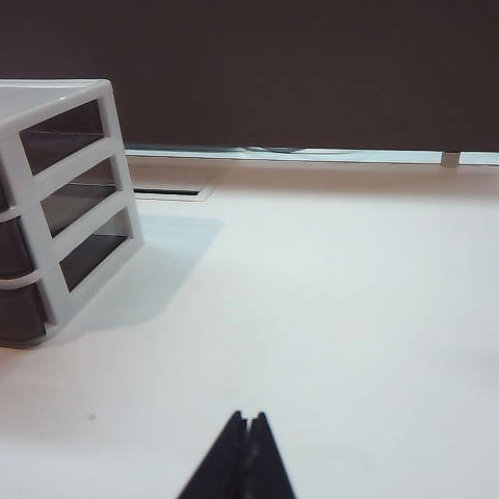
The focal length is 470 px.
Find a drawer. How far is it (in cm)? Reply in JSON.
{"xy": [41, 208], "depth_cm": 32.7}
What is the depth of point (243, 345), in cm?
34.5
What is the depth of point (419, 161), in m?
0.683
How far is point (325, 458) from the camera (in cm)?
26.4
